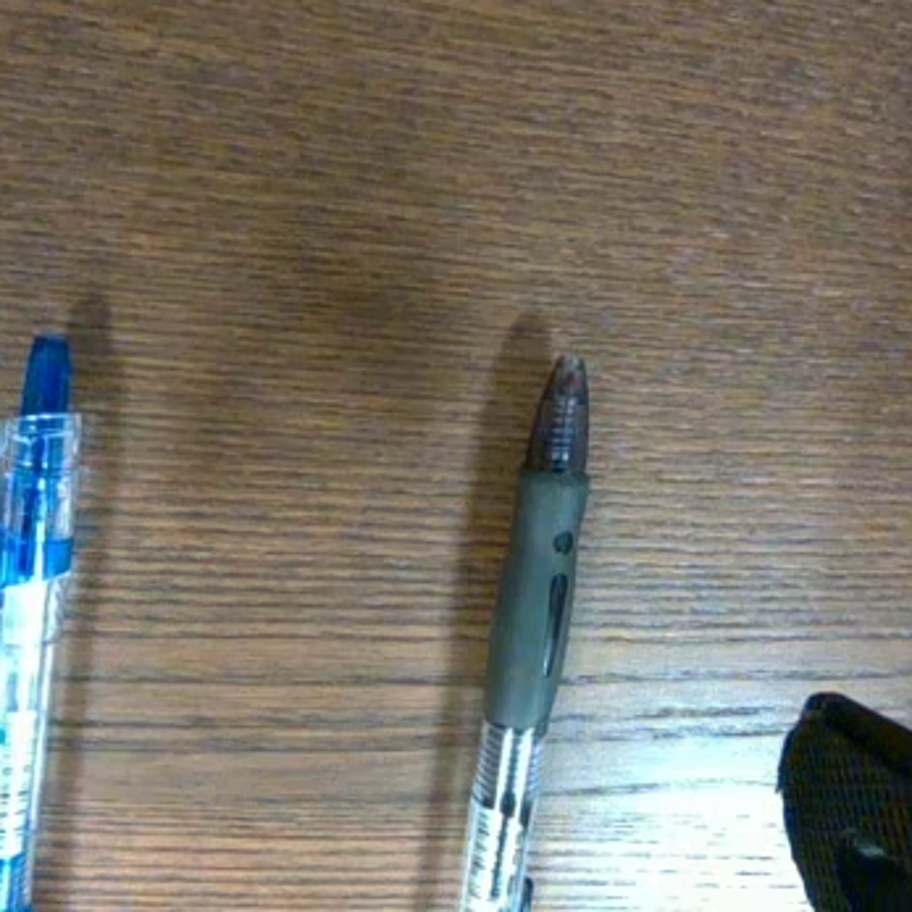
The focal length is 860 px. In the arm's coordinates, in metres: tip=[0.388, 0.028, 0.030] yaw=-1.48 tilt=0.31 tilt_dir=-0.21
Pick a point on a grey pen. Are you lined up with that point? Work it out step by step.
Grey pen: at (537, 579)
Spot straight below the gripper: (355, 614)
Offset right in the picture ≈ 0.026 m
Offset up in the picture ≈ 0.008 m
Picture right, in the arm's axes = (cos(yaw), sin(yaw)) = (cos(-1.48), sin(-1.48)) = (0.091, -0.996)
Picture up, in the arm's axes = (-sin(yaw), cos(yaw)) = (0.996, 0.091)
Move = offset right × picture right + offset up × picture up = 0.026 × (0.091, -0.996) + 0.008 × (0.996, 0.091) = (0.010, -0.025) m
Target = tip + move = (0.388, 0.028) + (0.010, -0.025) = (0.398, 0.003) m
Distance to move = √(0.010² + (-0.025)²) = 0.027 m
Lined up (within 0.02 m)? 0.027 ≥ 0.02, so no
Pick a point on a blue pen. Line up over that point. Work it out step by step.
Blue pen: at (24, 482)
Spot straight below the gripper: (355, 614)
Offset right in the picture ≈ -0.046 m
Offset up in the picture ≈ 0.023 m
Picture right, in the arm's axes = (cos(yaw), sin(yaw)) = (cos(-1.48), sin(-1.48)) = (0.091, -0.996)
Picture up, in the arm's axes = (-sin(yaw), cos(yaw)) = (0.996, 0.091)
Move = offset right × picture right + offset up × picture up = -0.046 × (0.091, -0.996) + 0.023 × (0.996, 0.091) = (0.019, 0.048) m
Target = tip + move = (0.388, 0.028) + (0.019, 0.048) = (0.407, 0.076) m
Distance to move = √(0.019² + 0.048²) = 0.052 m
Lined up before moving (within 0.02 m)? 0.052 ≥ 0.02, so no
